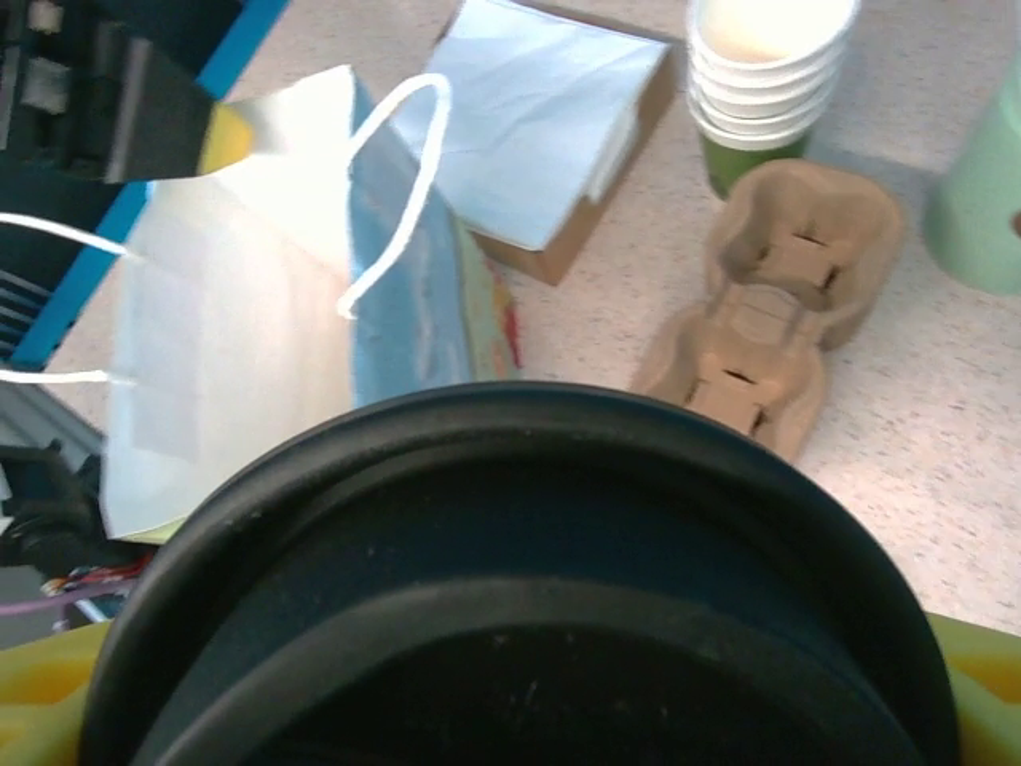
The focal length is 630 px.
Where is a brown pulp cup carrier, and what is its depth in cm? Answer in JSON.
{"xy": [806, 238], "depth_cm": 42.3}
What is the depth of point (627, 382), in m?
0.486
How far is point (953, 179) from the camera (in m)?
0.403
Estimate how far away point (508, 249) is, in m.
0.500
